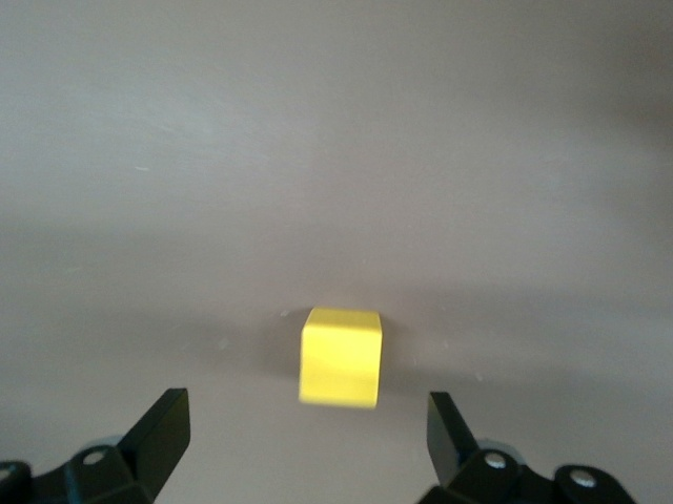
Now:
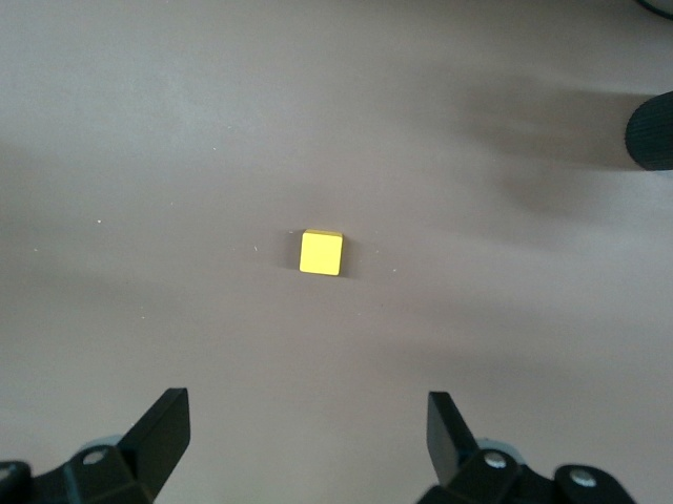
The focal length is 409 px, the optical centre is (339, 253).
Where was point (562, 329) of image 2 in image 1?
out of view
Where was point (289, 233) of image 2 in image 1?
[282, 316]
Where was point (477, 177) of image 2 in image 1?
[636, 199]
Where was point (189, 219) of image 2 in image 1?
[107, 294]
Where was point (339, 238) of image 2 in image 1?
[376, 335]
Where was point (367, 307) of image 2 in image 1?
hidden
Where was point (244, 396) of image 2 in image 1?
out of view
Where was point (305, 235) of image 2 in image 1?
[309, 330]
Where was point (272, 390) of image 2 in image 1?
out of view
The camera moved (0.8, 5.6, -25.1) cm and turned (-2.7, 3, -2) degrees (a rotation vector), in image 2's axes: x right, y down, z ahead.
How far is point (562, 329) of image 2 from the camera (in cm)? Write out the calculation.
Same point in image 1: out of view, so can't triangulate
Depth by eye ≈ 56.9 cm
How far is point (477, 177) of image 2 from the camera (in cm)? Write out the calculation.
Same point in image 1: (636, 199)
Lens distortion: small
Corrected for the turn = (636, 199) rotated by (2.7, -3, 2) degrees = (608, 191)
Shift in x = 608 − 477 = 131 px
Pixels from centre = 608 − 339 = 269 px
Depth = (focal length × move right − pixels from centre × move ahead) ÷ shift = (409 × 0.8 − 269 × (-25.1)) ÷ 131 = (327.2 − (-6751.9)) ÷ 131 = 7079.1 ÷ 131 = 54.0 cm
